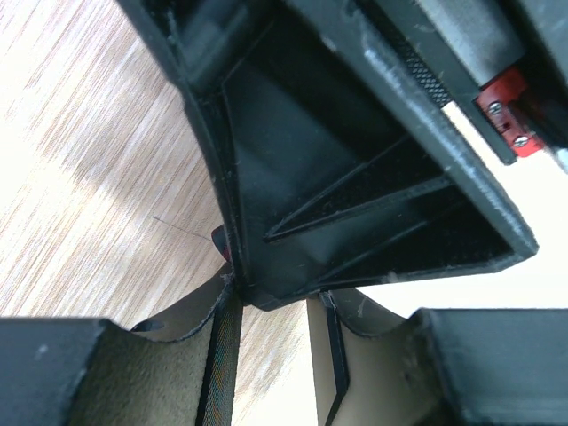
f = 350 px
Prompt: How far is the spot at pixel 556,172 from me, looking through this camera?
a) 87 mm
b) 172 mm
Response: b

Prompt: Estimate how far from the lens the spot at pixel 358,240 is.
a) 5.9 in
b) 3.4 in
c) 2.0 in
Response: b

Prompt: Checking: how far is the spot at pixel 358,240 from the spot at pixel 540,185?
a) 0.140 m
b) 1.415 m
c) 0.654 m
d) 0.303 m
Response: a

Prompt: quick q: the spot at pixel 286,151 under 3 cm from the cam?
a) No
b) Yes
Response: a

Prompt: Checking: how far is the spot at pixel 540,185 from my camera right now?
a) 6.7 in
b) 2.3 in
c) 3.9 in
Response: a

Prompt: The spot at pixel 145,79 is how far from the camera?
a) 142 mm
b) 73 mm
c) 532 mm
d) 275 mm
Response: a

